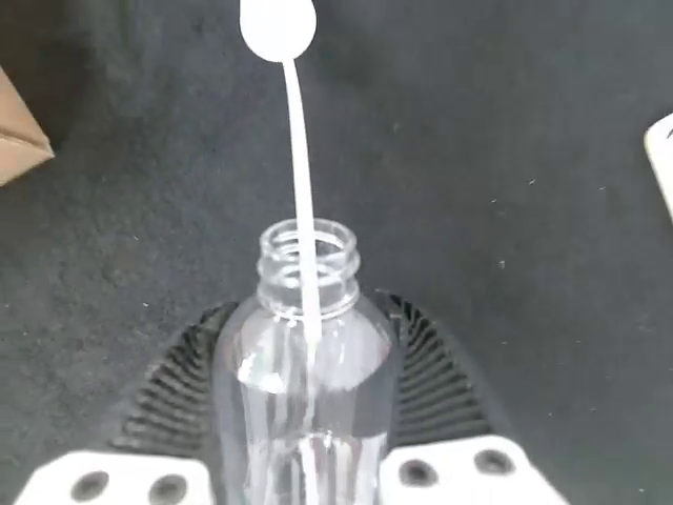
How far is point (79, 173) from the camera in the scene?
7.20 inches

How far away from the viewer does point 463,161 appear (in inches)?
7.86

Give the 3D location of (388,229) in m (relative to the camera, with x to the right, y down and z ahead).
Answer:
(0.024, -0.008, 0.199)

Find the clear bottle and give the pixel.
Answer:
(306, 363)

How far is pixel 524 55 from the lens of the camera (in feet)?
0.644

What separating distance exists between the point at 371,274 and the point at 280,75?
8.8cm

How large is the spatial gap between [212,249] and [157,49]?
0.078 metres

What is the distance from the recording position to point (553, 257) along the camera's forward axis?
208 millimetres

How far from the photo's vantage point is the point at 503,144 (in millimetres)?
200

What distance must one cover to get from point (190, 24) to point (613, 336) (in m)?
0.219

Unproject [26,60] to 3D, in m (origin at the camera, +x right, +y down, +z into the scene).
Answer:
(-0.111, -0.069, 0.176)

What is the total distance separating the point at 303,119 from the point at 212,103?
0.035 metres

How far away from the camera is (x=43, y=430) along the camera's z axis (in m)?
0.192

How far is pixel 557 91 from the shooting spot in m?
0.200

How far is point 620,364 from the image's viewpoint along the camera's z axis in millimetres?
215
